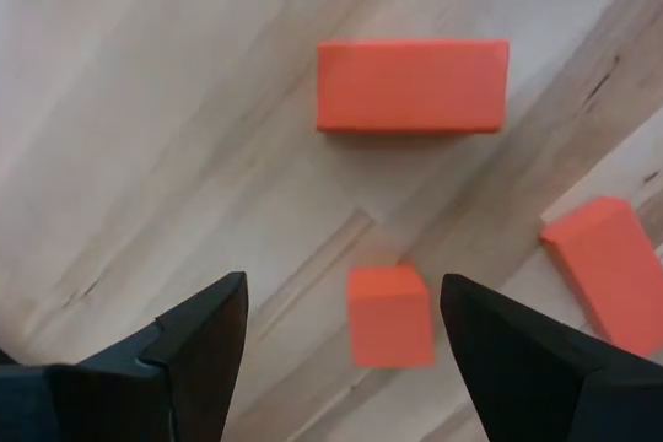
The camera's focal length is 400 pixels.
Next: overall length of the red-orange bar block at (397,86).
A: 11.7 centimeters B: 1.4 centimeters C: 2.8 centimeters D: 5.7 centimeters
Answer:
D
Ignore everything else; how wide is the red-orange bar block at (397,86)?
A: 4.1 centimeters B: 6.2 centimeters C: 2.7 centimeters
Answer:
C
